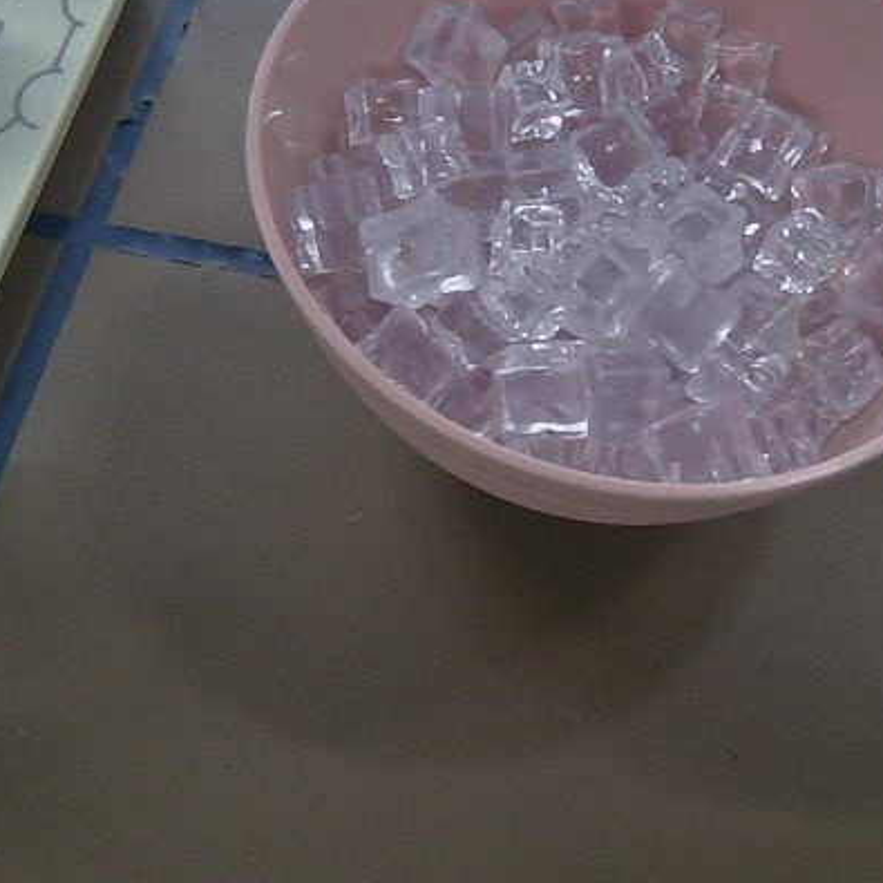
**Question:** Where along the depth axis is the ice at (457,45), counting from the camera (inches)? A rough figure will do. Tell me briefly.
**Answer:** The distance between the lens and the ice at (457,45) is 13 in.

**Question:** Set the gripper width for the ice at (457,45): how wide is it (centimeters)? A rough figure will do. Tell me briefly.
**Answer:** Edge to edge, the ice at (457,45) spans 3 cm.

